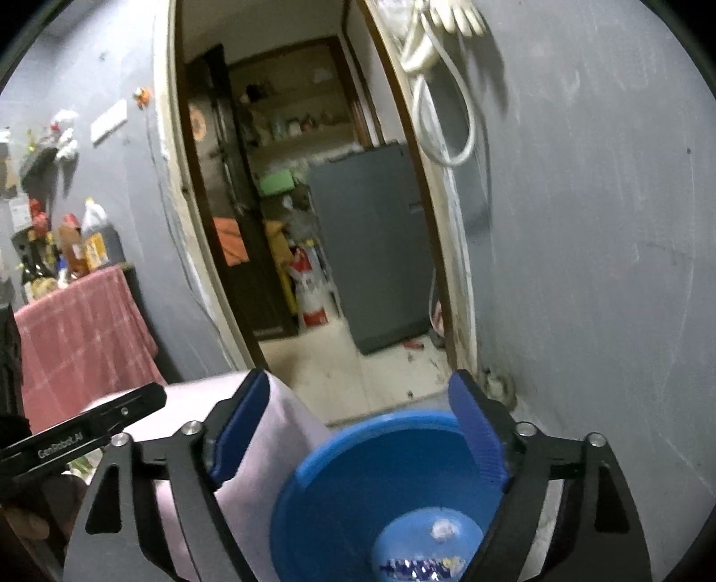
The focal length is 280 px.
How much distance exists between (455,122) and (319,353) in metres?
1.201

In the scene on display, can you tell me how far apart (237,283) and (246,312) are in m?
0.183

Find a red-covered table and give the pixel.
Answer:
(81, 331)

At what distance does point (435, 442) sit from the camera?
30.0 cm

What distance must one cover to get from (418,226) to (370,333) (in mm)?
510

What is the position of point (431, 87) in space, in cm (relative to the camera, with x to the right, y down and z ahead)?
(21.0, -57.7, 56.7)

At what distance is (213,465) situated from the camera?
0.062m

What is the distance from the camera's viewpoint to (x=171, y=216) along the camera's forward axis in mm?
630

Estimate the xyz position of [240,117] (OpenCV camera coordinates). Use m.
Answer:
(-0.803, -1.270, 1.507)

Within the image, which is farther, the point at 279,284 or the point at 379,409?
the point at 279,284

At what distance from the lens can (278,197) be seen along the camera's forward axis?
162.9cm

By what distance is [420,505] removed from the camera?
37.9cm

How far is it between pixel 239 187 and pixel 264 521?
5.121 feet

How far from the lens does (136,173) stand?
1.848 feet

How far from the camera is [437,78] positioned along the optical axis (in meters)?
0.550

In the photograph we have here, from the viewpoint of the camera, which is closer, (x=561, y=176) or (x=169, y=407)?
(x=169, y=407)

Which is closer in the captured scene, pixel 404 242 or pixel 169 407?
pixel 169 407

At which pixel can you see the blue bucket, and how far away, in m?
(354, 484), 0.318 m

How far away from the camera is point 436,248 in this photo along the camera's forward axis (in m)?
0.833
